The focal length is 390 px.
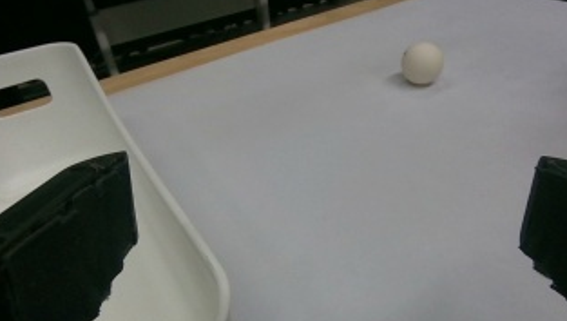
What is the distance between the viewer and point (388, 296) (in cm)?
21.0

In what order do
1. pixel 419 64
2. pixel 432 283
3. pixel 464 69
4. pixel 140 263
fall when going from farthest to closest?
1. pixel 464 69
2. pixel 419 64
3. pixel 140 263
4. pixel 432 283

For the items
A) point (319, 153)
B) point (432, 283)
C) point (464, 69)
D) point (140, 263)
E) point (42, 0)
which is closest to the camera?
point (432, 283)

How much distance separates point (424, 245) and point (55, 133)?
28.3cm

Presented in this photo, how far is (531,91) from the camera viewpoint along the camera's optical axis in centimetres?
36.5

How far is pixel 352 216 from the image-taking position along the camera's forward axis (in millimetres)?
257

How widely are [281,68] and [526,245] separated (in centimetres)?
38.5

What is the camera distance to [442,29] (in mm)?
497

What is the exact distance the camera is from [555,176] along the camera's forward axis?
2.87 inches

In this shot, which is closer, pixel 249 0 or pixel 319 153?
pixel 319 153

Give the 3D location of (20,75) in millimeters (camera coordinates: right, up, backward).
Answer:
(-187, 61, -279)

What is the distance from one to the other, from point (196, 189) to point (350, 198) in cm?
11.2

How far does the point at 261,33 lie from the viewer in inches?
23.03

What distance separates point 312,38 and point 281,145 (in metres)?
0.235

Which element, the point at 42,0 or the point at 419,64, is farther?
the point at 42,0

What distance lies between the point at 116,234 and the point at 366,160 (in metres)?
0.240

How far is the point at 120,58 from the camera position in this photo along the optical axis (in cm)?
184.3

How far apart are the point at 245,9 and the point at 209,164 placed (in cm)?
176.9

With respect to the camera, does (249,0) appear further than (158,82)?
Yes

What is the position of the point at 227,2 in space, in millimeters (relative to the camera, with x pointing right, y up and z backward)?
(-263, 742, -1832)

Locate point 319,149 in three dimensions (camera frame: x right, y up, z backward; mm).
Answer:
(29, 9, -317)

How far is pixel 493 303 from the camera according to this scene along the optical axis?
20.2cm

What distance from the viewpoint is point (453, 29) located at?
19.47 inches
